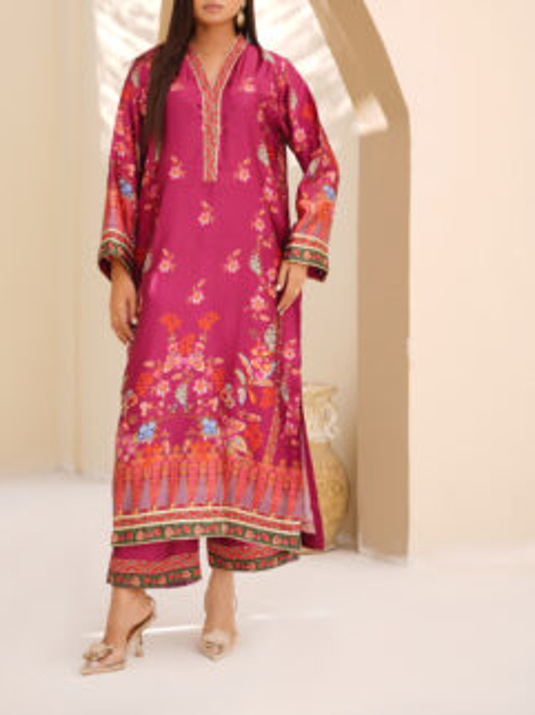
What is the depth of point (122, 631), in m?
3.832
